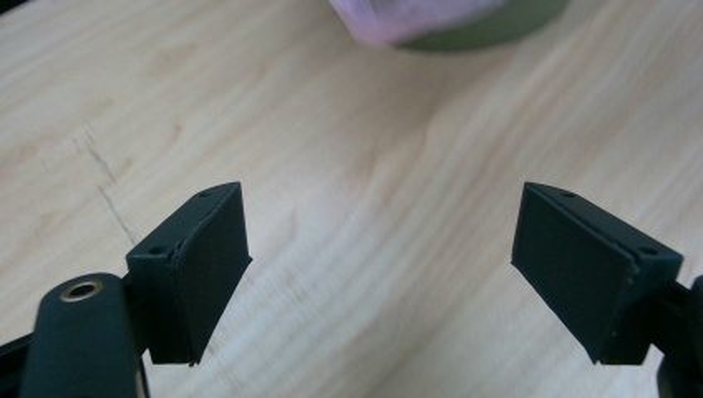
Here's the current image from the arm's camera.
From the camera's viewpoint, the closer of the spot at (x=249, y=352) and the spot at (x=281, y=208) is the spot at (x=249, y=352).
The depth of the spot at (x=339, y=72) is 22.0 centimeters.
The distance between the lens and the spot at (x=478, y=198) is 16.8 centimeters.
